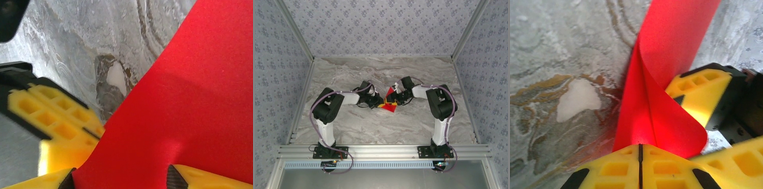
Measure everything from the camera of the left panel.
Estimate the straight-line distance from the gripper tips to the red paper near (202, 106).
Around 4.8 centimetres

